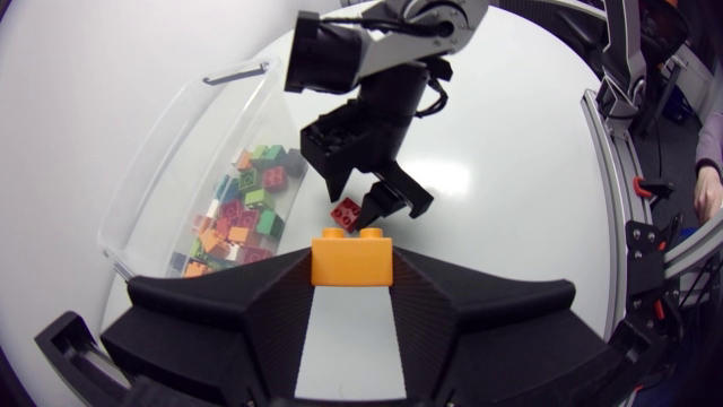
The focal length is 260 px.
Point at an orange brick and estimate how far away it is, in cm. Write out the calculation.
Pixel: (351, 251)
Opposite edges: (351, 237), (351, 286)
Span in pixels = 286 − 237 = 49 px
Physical span ≈ 1.9 cm
Distance from the camera = focal length × physical span / span in pixels = 260 × 1.9 / 49 = 10.1 cm
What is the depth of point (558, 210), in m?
0.257
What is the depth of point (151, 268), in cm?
24.8
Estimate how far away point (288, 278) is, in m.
0.067
